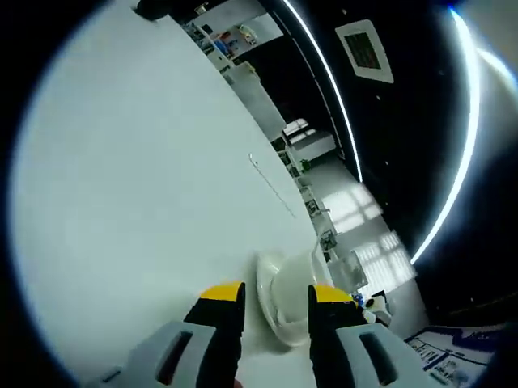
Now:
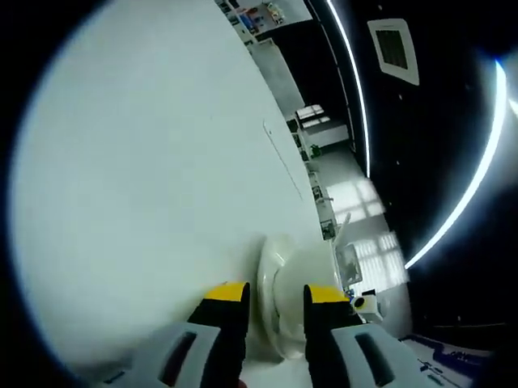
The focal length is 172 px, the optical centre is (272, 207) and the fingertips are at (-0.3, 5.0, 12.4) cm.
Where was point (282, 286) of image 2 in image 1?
[278, 290]
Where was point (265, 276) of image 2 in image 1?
[261, 285]
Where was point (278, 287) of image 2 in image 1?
[274, 292]
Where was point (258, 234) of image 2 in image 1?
[253, 250]
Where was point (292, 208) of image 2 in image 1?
[285, 228]
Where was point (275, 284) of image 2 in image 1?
[272, 290]
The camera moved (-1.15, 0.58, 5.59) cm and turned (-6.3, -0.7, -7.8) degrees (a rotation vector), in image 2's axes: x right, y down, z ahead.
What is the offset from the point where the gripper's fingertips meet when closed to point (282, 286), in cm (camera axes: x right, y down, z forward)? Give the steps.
Match in image 1: (278, 290)
Lens distortion: too large to triangulate
Depth by eye ≈ 13.3 cm
Right of the camera ≈ 0.9 cm
Down from the camera ≈ 6.6 cm
From the fingertips = (right, down, depth) - fingertips = (0.9, 6.6, 13.3) - (-0.3, 5.0, 12.4) = (1.2, 1.6, 0.9) cm
If I closed now, would that point be between the fingertips? maybe
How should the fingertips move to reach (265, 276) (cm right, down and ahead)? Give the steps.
Match in image 1: (261, 285)
Lens distortion: too large to triangulate
Depth by eye ≈ 13.6 cm
Right of the camera ≈ -0.6 cm
Down from the camera ≈ 5.8 cm
From the fingertips = (right, down, depth) - fingertips = (-0.6, 5.8, 13.6) - (-0.3, 5.0, 12.4) = (-0.3, 0.8, 1.2) cm
If I closed now, would that point be between the fingertips? maybe
